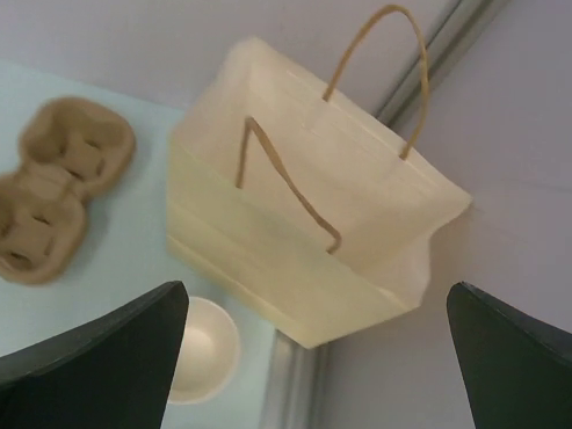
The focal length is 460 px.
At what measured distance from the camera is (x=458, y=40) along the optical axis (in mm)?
413

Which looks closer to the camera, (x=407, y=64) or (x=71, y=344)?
(x=71, y=344)

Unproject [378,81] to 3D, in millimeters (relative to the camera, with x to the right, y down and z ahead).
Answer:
(104, -147, 505)

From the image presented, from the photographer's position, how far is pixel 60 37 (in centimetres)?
53.5

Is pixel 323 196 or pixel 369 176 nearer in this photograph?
pixel 369 176

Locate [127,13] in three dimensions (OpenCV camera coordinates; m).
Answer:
(-0.162, -0.205, 0.485)

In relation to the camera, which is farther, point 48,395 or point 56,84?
point 56,84

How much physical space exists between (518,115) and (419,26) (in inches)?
6.81

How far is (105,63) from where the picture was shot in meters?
0.561

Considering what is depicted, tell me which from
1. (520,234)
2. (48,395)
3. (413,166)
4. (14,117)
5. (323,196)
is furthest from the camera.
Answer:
(14,117)

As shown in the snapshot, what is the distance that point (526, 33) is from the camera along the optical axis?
31.9cm

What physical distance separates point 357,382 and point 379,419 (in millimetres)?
64

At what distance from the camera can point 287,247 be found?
338 mm

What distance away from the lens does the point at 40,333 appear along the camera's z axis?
48.1cm

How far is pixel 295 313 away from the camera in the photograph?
454 millimetres

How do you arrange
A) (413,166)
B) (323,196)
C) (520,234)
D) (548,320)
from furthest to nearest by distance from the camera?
1. (323,196)
2. (413,166)
3. (520,234)
4. (548,320)

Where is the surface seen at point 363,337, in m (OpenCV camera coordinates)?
(0.080, 0.127, 0.457)

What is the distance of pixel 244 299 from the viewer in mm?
521

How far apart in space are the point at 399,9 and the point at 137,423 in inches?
16.37

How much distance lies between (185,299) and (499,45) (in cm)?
32.6

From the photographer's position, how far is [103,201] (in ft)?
1.816

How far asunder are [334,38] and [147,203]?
28.9 centimetres

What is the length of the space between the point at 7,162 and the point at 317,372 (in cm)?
43.7
